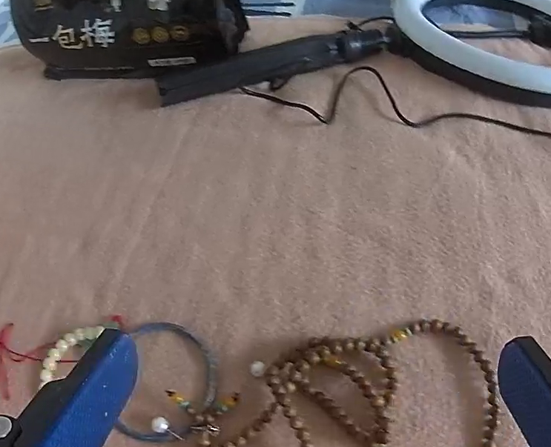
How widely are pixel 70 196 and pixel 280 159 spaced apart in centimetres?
16.7

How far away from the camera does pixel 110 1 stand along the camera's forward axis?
36.3 cm

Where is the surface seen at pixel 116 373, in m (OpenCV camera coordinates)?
(-0.039, 0.036, 0.101)

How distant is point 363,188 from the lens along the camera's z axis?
12.23 inches

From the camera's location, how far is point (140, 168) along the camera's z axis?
34.4 cm

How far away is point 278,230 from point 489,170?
16.3 cm

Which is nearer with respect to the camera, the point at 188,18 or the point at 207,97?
the point at 188,18

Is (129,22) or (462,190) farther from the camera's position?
(129,22)

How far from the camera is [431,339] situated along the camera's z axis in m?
0.238

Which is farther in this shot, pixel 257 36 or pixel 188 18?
pixel 257 36

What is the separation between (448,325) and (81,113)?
1.193 feet

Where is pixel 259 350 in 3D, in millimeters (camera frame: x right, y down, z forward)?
(-10, 70, 246)

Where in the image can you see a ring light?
(505, 44)

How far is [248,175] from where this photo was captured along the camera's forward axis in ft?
1.079

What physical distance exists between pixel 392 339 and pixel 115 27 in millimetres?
350

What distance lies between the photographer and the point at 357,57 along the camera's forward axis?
40.0cm

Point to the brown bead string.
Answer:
(346, 408)

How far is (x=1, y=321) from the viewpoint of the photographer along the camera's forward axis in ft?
0.886

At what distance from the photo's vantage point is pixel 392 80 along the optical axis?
0.384 m

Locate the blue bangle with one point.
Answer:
(170,384)
